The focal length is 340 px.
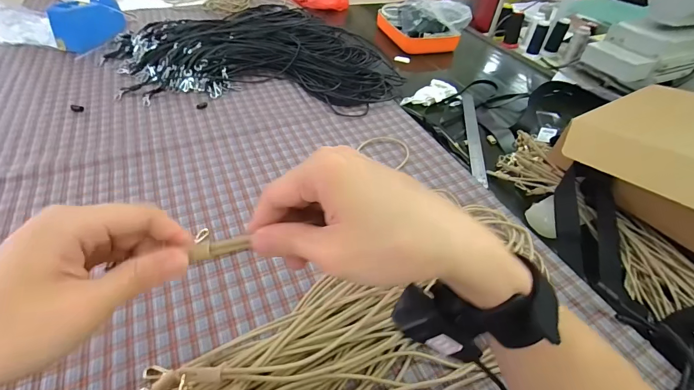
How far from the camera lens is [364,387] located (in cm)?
34.0

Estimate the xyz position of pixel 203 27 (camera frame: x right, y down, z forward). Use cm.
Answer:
(-35.9, -41.9, 85.2)

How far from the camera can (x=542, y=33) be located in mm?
1133

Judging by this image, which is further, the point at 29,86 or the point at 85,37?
the point at 85,37

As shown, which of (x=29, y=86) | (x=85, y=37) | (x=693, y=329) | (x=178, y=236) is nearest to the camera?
(x=178, y=236)

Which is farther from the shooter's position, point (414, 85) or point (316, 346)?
point (414, 85)

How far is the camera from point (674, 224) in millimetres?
485

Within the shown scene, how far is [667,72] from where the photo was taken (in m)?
0.782

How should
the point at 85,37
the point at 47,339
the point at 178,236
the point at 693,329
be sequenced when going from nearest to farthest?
the point at 47,339
the point at 178,236
the point at 693,329
the point at 85,37

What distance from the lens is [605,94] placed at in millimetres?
803

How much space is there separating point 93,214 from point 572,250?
0.563m

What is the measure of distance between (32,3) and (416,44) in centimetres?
128.3

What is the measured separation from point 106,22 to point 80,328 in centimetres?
100.7

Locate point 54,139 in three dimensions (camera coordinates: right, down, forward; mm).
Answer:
(-524, -100, 609)

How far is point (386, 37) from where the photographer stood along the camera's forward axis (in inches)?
45.39

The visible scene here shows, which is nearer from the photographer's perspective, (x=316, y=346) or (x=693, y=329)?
(x=316, y=346)

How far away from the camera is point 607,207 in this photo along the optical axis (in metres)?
0.512

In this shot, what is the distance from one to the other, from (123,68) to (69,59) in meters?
0.165

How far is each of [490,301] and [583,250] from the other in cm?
38.8

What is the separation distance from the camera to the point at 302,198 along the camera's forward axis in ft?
0.653

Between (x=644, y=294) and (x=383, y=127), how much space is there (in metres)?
0.480

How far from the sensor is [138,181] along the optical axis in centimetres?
54.3

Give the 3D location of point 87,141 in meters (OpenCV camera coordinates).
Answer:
(-0.461, -0.095, 0.605)
